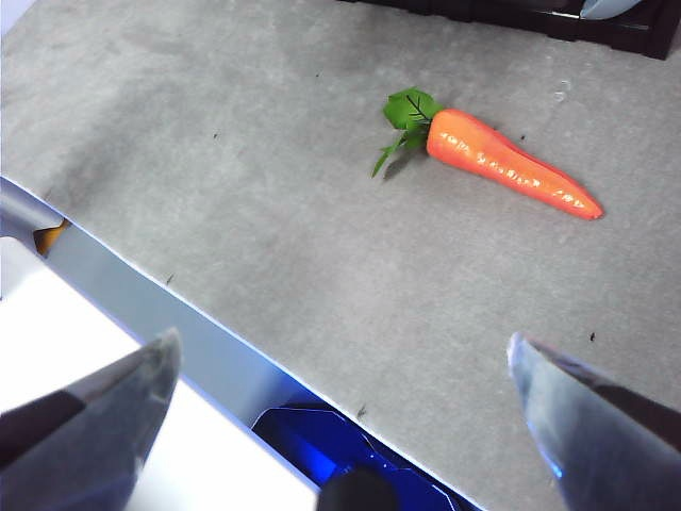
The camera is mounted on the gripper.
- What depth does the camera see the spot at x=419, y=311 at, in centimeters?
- about 35.9 centimeters
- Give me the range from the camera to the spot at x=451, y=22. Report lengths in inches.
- about 18.1 inches
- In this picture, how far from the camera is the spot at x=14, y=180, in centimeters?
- about 57.3 centimeters
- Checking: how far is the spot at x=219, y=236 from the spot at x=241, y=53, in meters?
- about 0.227 meters
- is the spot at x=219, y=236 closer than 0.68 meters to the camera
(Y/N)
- Y
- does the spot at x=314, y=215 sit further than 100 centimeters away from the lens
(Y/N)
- N
